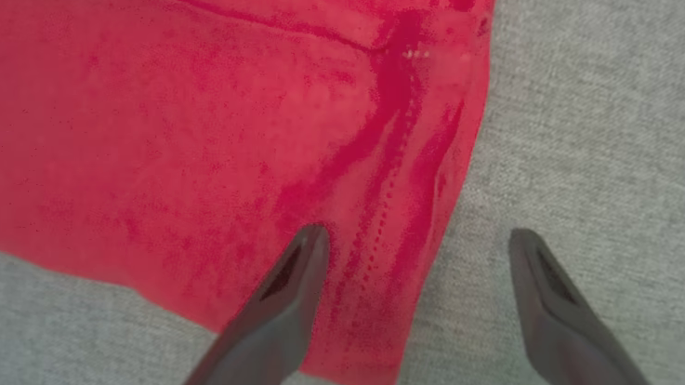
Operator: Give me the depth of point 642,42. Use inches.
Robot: 4.2
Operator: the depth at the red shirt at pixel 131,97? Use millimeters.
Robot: 126
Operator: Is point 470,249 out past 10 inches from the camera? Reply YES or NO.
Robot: NO
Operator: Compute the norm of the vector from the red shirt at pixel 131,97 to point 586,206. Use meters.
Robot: 0.122
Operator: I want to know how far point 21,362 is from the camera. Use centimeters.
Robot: 15.0
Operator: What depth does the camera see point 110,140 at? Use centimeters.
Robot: 12.8
